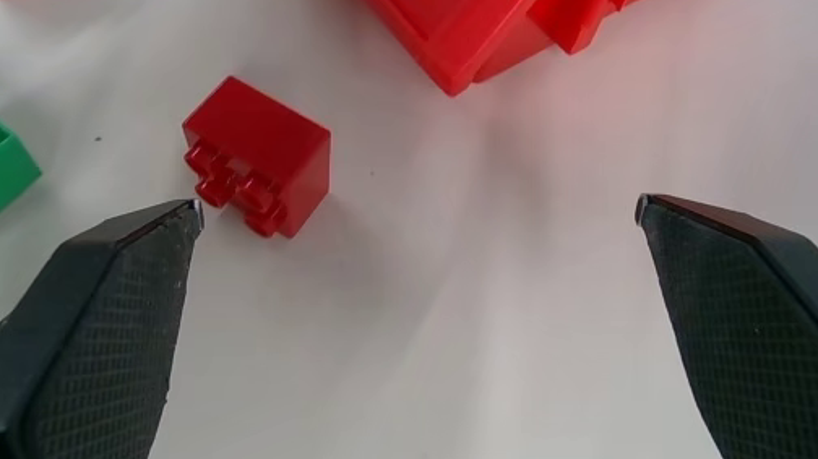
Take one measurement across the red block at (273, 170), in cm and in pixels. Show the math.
Physical size ≈ 3.9 cm
Endpoints: (189, 118), (320, 199)
Apparent size = √((320 − 189)² + (199 − 118)²) = 154 px
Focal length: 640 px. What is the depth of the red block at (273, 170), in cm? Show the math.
Distance = focal length × physical size ÷ apparent size = 640 × 3.9 ÷ 154 = 16.2 cm
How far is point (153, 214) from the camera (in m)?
0.09
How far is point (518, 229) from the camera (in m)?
0.18
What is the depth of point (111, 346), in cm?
6.9
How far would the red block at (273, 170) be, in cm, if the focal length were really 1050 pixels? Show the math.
Distance = focal length × physical size ÷ apparent size = 1050 × 3.9 ÷ 154 = 26.6 cm
